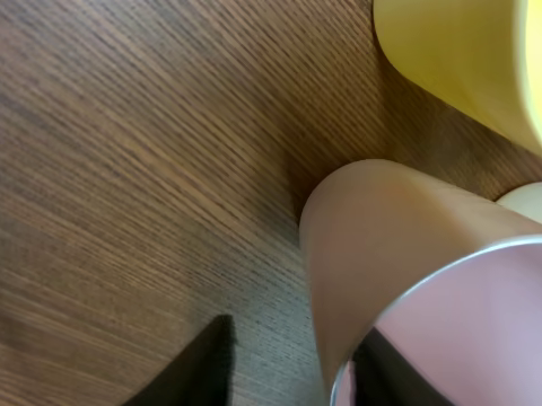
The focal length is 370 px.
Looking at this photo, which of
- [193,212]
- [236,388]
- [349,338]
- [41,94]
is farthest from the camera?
[236,388]

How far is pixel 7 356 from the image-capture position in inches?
6.73

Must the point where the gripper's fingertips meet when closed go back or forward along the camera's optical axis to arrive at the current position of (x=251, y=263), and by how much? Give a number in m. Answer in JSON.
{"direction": "forward", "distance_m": 0.070}

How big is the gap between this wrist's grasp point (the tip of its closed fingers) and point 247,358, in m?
0.104

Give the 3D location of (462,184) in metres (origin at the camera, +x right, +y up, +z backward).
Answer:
(0.087, 0.008, -0.161)

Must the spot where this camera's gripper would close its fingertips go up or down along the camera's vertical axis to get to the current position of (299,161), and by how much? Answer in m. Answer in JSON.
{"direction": "up", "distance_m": 0.051}

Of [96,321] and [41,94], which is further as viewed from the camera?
[96,321]

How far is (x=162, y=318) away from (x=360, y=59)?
0.461 ft

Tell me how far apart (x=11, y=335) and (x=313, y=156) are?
153 millimetres

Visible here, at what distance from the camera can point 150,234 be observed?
15.4 centimetres

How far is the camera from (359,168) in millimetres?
140

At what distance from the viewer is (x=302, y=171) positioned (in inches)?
5.90

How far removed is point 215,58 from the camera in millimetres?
130

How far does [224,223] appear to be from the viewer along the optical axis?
0.156 meters

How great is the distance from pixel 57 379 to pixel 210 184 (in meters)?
0.124

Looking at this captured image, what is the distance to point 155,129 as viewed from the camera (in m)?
0.137

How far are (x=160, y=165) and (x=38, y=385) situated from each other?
0.127m

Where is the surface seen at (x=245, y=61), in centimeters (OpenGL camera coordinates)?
(-0.9, 5.0, -13.1)

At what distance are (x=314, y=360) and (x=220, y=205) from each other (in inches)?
4.03

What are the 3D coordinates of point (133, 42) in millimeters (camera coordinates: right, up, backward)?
(-46, 54, -125)

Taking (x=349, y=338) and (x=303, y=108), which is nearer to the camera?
(x=349, y=338)

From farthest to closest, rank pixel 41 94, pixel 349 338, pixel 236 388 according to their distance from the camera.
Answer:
pixel 236 388 > pixel 41 94 > pixel 349 338

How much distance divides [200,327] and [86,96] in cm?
11.1

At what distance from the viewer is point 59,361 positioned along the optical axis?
0.175 meters

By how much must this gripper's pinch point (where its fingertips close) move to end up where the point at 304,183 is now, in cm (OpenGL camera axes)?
(0.9, 4.2, -5.7)

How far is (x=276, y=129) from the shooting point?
142mm

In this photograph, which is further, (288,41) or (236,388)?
(236,388)
